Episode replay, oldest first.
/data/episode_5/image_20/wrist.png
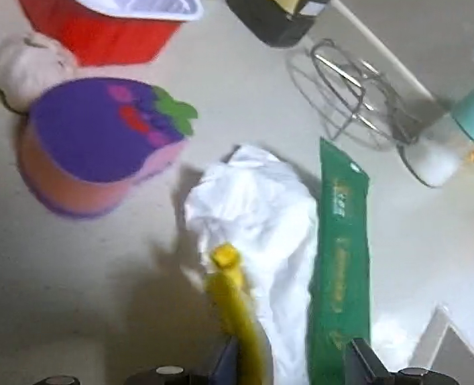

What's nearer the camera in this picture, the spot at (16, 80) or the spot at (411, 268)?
spot at (16, 80)
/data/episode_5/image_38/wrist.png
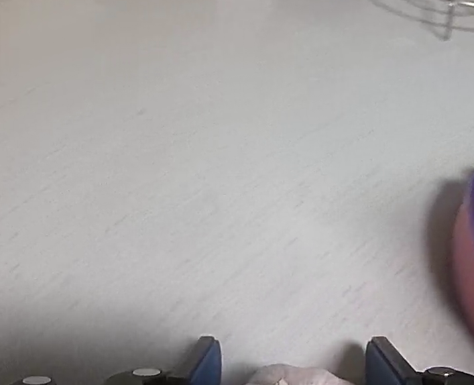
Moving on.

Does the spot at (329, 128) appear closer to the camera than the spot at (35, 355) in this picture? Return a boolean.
False
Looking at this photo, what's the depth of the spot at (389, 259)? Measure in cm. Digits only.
20.1
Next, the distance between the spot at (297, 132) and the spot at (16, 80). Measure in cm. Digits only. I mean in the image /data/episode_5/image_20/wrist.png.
24.6
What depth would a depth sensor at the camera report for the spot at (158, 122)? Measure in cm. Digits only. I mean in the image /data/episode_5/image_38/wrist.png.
27.7
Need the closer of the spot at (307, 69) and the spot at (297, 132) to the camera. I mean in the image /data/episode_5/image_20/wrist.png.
spot at (297, 132)
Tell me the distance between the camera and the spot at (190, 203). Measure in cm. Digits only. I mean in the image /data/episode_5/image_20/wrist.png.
28.6
